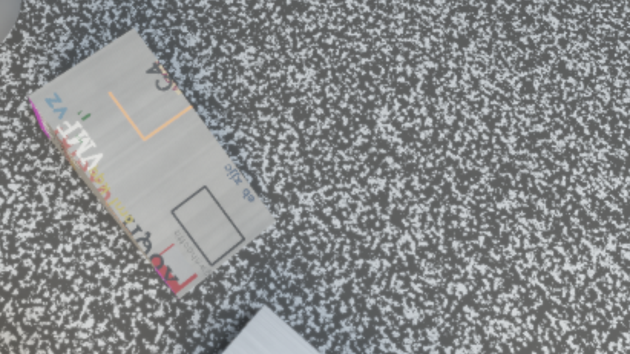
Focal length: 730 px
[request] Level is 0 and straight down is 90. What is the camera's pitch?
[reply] 66°.
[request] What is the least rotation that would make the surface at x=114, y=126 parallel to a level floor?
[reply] 18°.
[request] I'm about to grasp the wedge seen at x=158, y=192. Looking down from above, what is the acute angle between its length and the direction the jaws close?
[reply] 51°.
